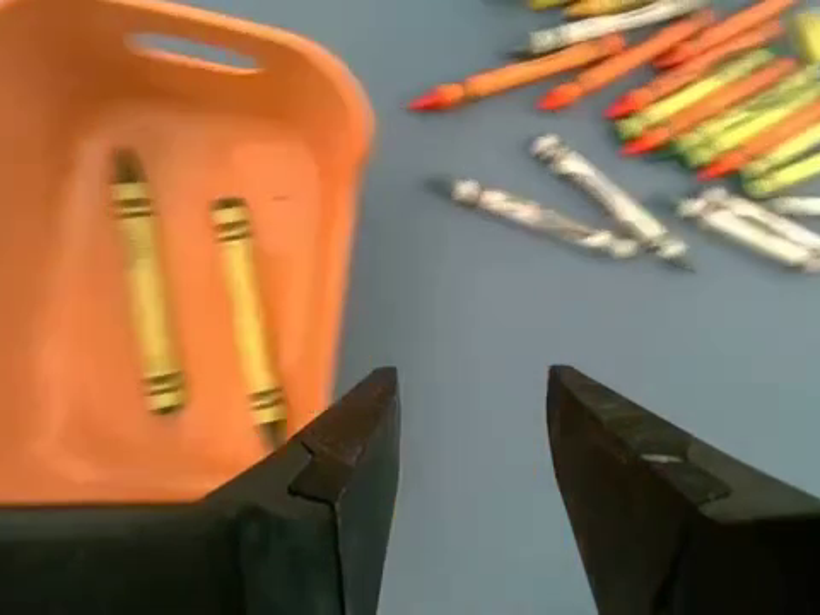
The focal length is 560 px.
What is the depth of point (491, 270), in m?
0.226
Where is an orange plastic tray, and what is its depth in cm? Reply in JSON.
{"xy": [26, 426], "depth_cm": 18.1}
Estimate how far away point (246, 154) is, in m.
0.201
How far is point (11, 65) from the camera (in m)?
0.146
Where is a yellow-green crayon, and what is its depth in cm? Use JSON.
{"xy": [163, 378], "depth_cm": 19.3}
